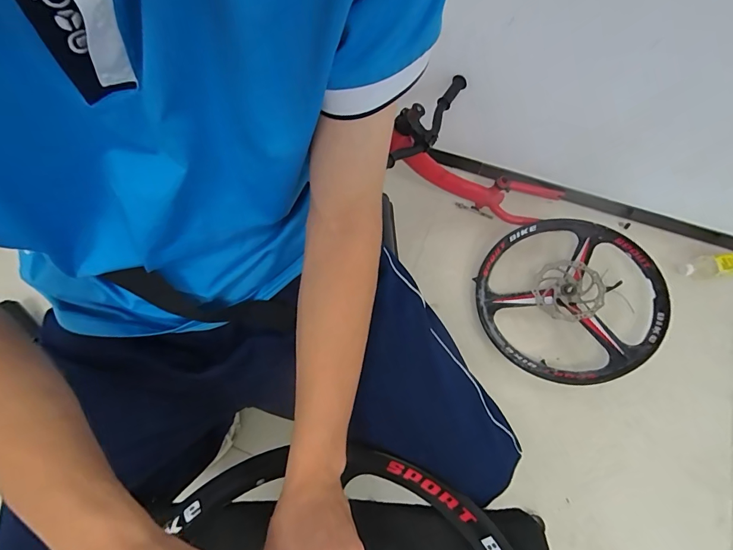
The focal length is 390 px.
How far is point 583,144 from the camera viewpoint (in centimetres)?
83.1

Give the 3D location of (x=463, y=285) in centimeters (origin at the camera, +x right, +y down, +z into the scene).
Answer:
(25.7, 2.8, 104.3)

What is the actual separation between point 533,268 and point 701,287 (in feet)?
1.483

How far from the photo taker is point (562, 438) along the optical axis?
88.1cm

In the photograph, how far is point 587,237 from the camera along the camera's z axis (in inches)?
38.77

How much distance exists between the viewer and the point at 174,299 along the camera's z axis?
1.272 feet

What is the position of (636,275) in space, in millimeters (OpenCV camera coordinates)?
(673, 1, 975)

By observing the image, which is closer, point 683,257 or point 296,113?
point 296,113

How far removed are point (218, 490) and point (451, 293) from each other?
74.6 centimetres

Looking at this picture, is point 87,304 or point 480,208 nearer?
point 87,304

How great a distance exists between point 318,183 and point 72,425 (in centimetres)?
26.6

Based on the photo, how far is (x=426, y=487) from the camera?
442mm

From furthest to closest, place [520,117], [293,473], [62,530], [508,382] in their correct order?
[508,382] > [520,117] > [293,473] > [62,530]

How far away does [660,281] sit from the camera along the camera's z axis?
2.985 feet

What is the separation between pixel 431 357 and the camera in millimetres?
458

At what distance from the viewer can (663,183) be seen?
1033mm

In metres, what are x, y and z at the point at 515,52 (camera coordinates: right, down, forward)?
(0.301, -0.451, 0.792)

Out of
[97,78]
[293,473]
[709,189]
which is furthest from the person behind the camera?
[709,189]

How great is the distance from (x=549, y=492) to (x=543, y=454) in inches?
2.97

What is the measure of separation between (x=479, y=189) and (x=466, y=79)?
0.265 m

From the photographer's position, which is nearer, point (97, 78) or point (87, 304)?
point (97, 78)

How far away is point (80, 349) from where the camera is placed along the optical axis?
18.07 inches

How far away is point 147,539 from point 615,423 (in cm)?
93.5
